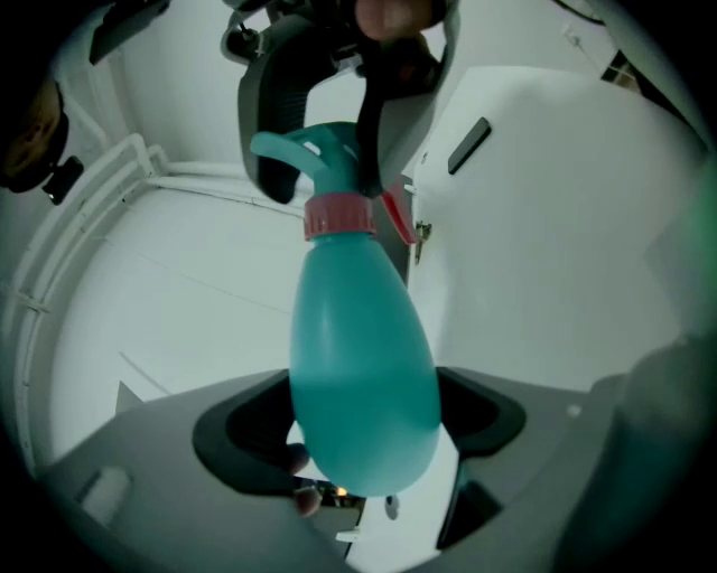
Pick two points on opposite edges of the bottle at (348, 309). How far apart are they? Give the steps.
Real size ≈ 5.6 cm
Edges: (292, 319), (410, 300)
Size in the image = √((410 - 292)² + (319 - 300)²) = 120 px
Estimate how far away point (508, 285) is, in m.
0.177
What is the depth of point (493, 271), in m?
0.207
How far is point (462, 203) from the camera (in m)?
0.314
